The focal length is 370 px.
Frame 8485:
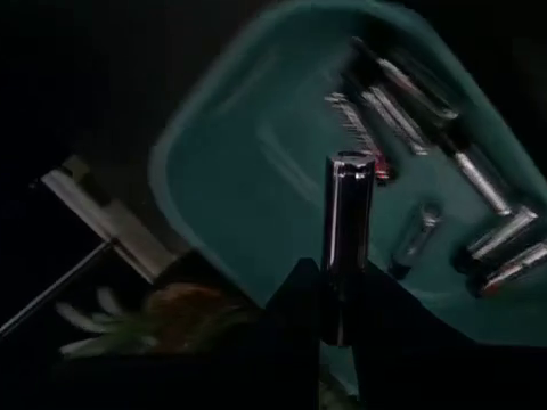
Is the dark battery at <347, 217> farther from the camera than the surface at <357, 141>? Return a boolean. False
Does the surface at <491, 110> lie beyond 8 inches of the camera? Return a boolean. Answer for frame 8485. False
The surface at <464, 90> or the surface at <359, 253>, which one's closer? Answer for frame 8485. The surface at <359, 253>
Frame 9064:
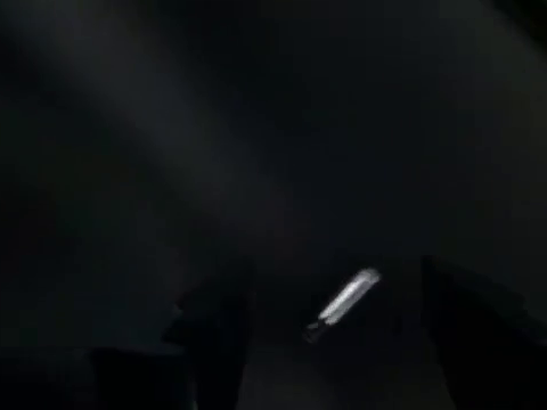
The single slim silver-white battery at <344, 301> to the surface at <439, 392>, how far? ~2 inches
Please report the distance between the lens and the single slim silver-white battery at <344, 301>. ~7 inches
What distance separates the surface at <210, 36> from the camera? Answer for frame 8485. ~6 inches
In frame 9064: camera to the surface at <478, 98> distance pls ~8 inches
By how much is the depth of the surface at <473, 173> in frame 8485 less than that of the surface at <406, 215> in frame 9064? 2 inches
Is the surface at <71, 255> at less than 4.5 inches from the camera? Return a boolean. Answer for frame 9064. False
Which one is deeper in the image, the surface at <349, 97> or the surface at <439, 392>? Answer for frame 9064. The surface at <349, 97>
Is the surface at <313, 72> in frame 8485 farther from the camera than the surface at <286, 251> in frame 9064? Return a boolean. False
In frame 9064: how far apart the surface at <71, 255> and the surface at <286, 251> ~5 inches
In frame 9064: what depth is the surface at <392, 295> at ~7 inches
